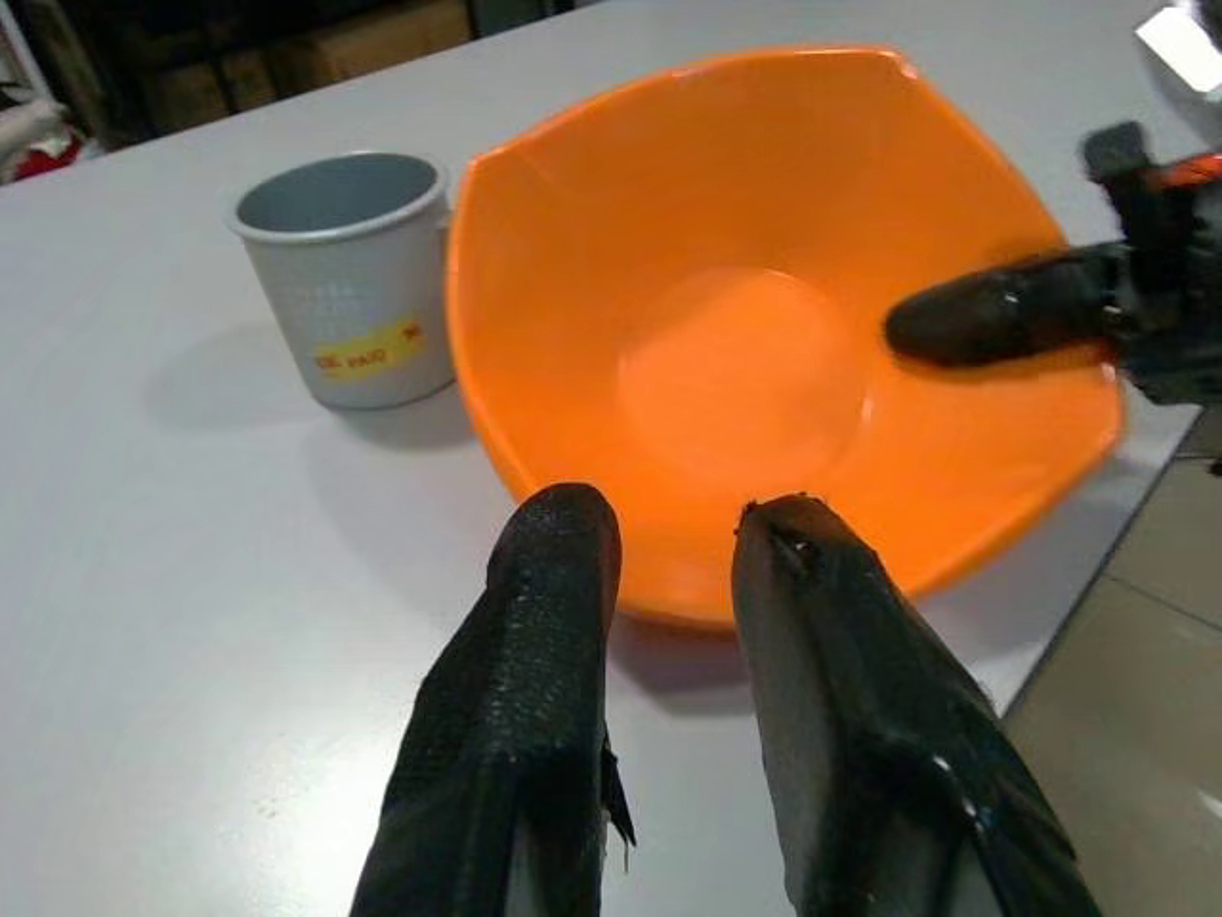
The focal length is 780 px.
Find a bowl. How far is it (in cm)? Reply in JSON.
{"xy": [684, 256], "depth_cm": 28.9}
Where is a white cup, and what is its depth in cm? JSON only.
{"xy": [340, 234], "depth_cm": 26.3}
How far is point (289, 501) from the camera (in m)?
0.30
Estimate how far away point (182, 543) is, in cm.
29.0
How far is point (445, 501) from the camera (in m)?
0.30
